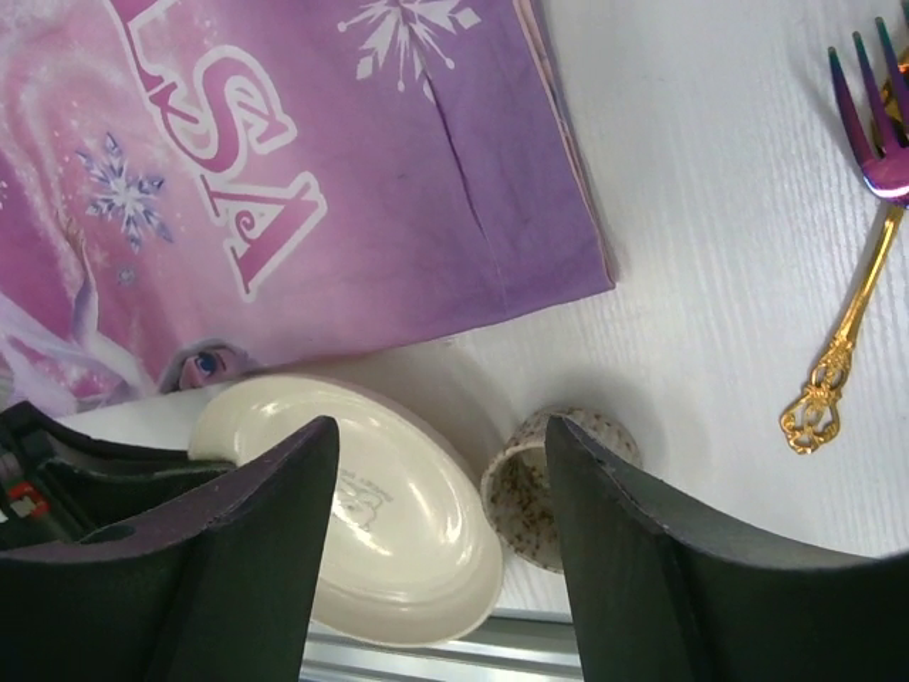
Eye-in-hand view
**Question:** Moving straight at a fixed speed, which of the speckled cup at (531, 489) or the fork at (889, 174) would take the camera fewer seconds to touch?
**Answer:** the fork

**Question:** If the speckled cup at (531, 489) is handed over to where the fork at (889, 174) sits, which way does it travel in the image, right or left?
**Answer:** right

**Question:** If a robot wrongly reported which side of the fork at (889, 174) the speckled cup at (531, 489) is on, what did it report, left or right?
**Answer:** right

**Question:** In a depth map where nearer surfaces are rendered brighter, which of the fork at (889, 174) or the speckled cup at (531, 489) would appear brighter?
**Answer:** the fork

